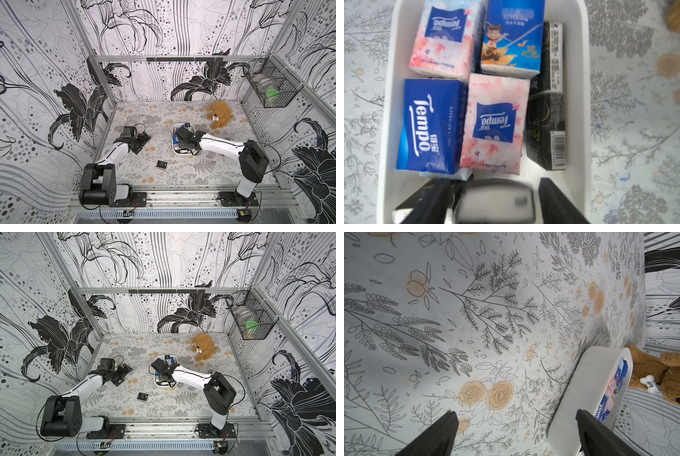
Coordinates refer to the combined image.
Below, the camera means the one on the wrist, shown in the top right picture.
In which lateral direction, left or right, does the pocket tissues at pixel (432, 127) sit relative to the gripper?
Hmm, left.
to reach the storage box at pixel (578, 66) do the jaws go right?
Yes
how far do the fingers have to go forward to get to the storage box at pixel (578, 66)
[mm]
About 56 millimeters, forward only.
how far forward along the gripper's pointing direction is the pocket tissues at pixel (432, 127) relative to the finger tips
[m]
Around 0.031 meters to go.
